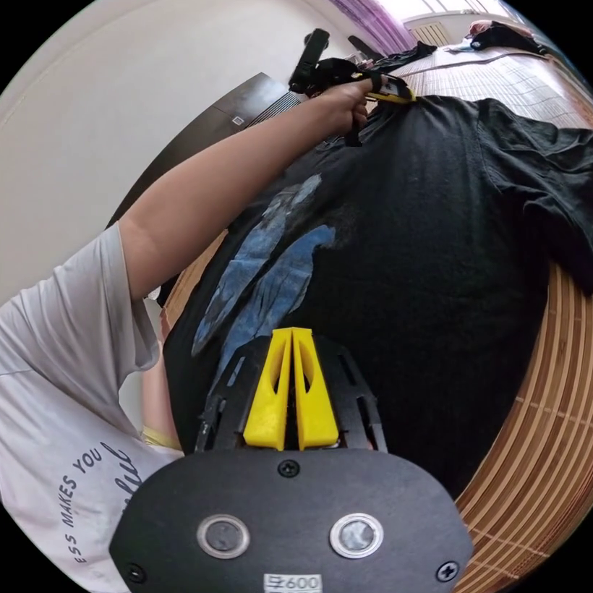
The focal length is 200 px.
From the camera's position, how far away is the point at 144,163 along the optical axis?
118.4 cm

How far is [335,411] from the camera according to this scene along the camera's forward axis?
0.063 meters

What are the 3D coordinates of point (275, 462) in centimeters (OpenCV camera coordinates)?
(-0.5, 4.2, 4.1)

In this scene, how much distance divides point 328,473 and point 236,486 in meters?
0.023

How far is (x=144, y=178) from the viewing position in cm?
122.1

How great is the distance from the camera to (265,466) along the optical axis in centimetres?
4.0

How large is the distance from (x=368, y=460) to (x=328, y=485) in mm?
13

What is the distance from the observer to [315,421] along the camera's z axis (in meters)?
0.060

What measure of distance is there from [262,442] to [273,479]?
0.017 metres

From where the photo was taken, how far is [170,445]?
416 mm

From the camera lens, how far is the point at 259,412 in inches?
2.45

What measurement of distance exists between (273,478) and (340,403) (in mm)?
35

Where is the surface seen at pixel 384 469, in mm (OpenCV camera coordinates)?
(23, 44, 38)

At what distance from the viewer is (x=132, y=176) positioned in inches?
45.61

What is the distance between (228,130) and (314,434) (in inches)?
85.81

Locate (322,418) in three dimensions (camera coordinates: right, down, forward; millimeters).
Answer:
(9, 40, 61)

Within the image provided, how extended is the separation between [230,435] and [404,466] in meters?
0.052

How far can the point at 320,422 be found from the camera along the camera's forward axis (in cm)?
5.9
